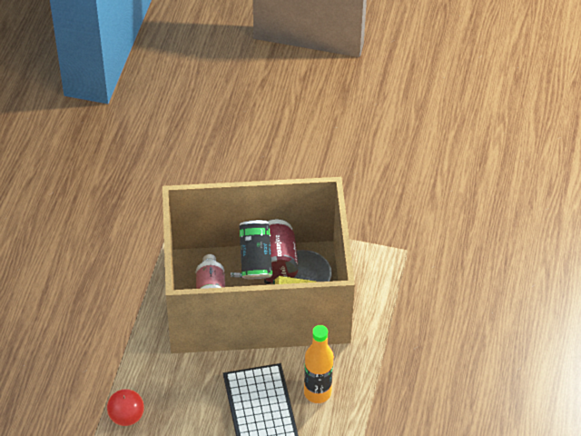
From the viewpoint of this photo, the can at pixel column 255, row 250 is 3.48 m away.
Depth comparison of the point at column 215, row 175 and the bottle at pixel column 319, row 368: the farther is the point at column 215, row 175.
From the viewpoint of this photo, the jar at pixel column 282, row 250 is 3.54 m away.
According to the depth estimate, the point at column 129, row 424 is 3.39 m from the camera.
